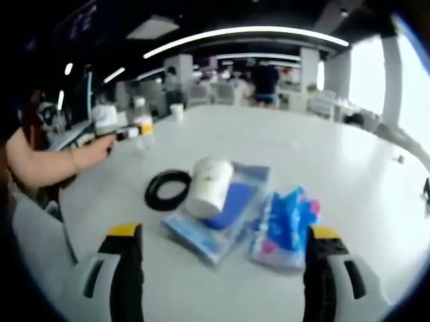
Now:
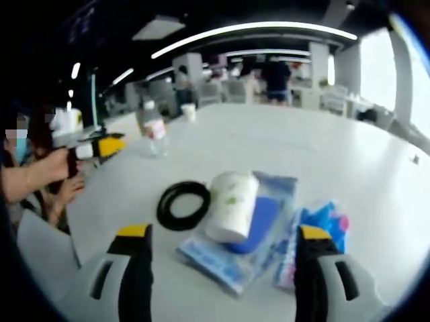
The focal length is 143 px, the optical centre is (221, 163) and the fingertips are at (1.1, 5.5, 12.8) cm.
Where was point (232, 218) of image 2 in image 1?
[207, 192]
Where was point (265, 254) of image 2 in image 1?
[238, 229]
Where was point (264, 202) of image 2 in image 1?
[239, 187]
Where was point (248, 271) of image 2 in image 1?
[223, 243]
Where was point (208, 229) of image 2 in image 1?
[188, 204]
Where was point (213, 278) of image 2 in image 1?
[192, 249]
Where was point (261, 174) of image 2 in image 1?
[238, 164]
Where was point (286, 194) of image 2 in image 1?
[260, 180]
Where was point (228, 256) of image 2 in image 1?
[206, 230]
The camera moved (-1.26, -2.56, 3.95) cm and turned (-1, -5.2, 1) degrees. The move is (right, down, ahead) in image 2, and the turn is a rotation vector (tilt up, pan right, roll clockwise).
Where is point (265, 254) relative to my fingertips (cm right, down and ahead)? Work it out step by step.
In image 1: (238, 229)
Lens distortion: too large to triangulate
Depth ≈ 15.6 cm
Right of the camera ≈ 5.8 cm
Down from the camera ≈ 12.2 cm
Offset = (right, down, depth) − fingertips = (5.8, 12.2, 15.6) − (1.1, 5.5, 12.8) = (4.7, 6.7, 2.8) cm
Would closing now pinch that exact spot? no
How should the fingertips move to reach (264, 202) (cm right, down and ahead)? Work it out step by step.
In image 1: (239, 187)
Lens distortion: too large to triangulate
Depth ≈ 22.9 cm
Right of the camera ≈ 7.3 cm
Down from the camera ≈ 6.6 cm
Offset = (right, down, depth) − fingertips = (7.3, 6.6, 22.9) − (1.1, 5.5, 12.8) = (6.2, 1.1, 10.1) cm
Would closing now pinch that exact spot? no
